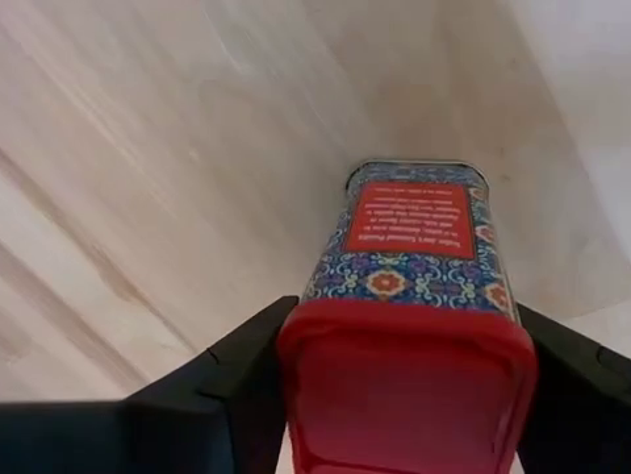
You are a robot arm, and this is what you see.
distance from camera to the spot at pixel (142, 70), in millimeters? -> 148 millimeters
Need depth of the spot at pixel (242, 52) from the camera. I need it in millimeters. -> 135 millimeters
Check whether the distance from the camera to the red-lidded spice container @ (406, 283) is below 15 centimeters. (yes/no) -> yes
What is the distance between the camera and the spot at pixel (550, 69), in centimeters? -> 11.2 centimeters
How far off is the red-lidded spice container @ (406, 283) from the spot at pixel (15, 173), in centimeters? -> 18.4 centimeters
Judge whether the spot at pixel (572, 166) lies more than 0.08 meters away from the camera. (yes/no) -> yes
